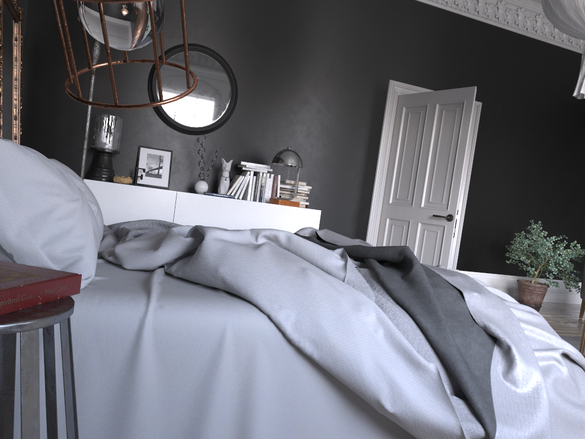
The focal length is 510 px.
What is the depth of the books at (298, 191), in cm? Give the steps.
Edge pixels: (279, 192), (310, 190)
Real size ≈ 33.7 cm
Size in the image = sqrt((310 - 279)^2 + (192 - 190)^2) = 31 px
Depth = focal length * real size / size in the image = 510 * 33.7 / 31 = 554.4 cm
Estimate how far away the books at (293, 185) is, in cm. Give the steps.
Edge pixels: (280, 187), (311, 186)
Real size ≈ 33.9 cm
Size in the image = sqrt((311 - 280)^2 + (187 - 186)^2) = 31 px
Depth = focal length * real size / size in the image = 510 * 33.9 / 31 = 557.7 cm
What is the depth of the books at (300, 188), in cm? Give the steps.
Edge pixels: (280, 186), (310, 189)
Real size ≈ 33.0 cm
Size in the image = sqrt((310 - 280)^2 + (189 - 186)^2) = 30 px
Depth = focal length * real size / size in the image = 510 * 33.0 / 30 = 561.0 cm
